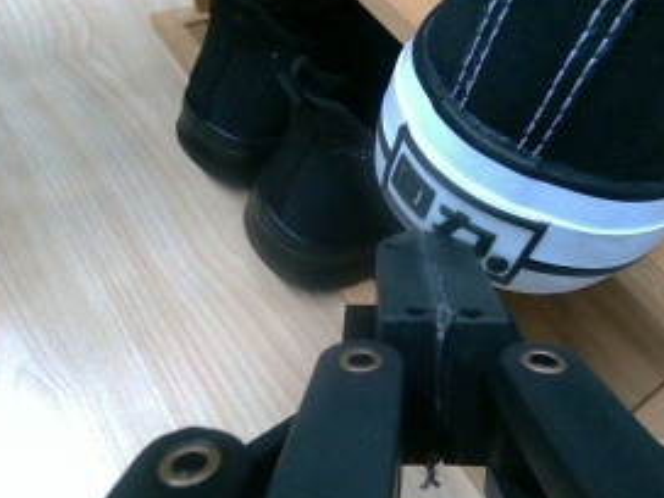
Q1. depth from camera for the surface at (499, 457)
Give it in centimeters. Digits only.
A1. 7.7

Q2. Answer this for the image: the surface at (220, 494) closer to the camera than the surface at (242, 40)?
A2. Yes.

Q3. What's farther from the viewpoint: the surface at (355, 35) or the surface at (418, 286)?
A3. surface at (355, 35)

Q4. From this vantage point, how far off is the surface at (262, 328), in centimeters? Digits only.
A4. 31.3

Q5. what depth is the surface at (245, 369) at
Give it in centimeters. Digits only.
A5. 29.8

